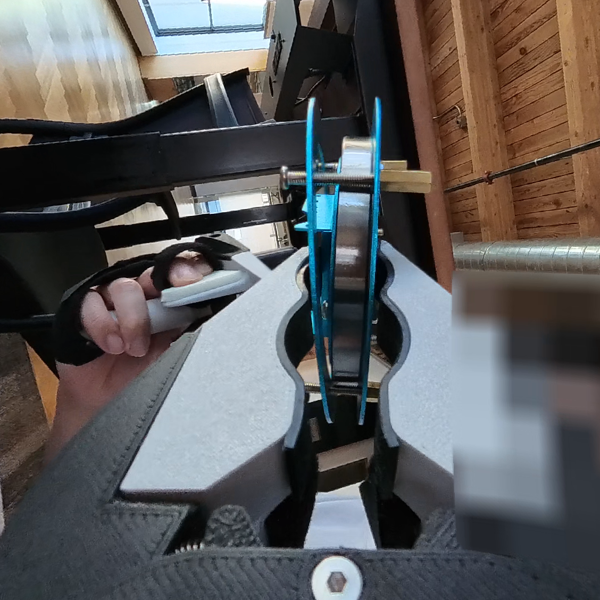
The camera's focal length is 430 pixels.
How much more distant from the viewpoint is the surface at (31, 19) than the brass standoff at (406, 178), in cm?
252.6 centimeters.

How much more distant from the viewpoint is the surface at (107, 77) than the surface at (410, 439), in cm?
420.4 centimeters.

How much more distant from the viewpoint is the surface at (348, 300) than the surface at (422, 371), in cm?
3.4 centimeters.

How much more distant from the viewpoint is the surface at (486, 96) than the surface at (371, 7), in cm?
304.6 centimeters.

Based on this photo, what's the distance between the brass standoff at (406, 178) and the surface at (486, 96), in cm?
431.8 centimeters.

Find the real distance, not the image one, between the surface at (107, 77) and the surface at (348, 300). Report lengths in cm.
500.3 centimeters.

